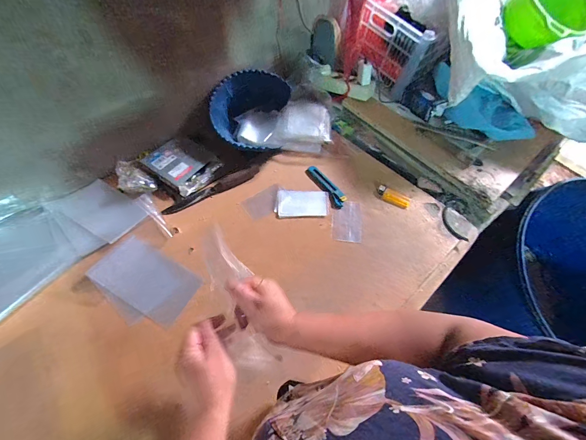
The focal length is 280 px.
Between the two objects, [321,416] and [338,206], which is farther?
[338,206]

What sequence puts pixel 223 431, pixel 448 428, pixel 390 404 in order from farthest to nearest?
pixel 223 431 → pixel 390 404 → pixel 448 428

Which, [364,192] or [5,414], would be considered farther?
[364,192]

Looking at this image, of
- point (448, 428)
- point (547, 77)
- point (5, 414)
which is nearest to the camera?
point (448, 428)

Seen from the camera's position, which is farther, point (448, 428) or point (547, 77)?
point (547, 77)

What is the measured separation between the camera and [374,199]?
2.274 ft

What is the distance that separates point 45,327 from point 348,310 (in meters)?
0.570

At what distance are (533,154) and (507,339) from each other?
784 mm

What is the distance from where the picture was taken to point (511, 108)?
0.843 meters

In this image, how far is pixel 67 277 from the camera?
1.876 feet

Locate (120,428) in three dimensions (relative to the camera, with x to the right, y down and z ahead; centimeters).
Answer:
(-27.1, 32.5, 44.1)

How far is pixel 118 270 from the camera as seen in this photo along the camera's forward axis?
1.894ft

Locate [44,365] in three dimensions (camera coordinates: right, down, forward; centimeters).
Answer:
(-43.1, 25.2, 48.9)

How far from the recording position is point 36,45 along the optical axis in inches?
18.87

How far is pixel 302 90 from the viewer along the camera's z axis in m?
0.857

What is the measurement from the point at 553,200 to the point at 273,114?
3.245 ft

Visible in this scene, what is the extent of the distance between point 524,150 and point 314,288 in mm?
717

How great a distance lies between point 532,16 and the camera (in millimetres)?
685

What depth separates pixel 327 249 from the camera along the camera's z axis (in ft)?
2.024

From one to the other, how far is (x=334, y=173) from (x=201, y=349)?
53.3 centimetres

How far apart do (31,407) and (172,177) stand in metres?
0.483

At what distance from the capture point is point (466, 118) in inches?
30.54

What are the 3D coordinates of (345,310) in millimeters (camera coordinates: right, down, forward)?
(103, 178, 556)
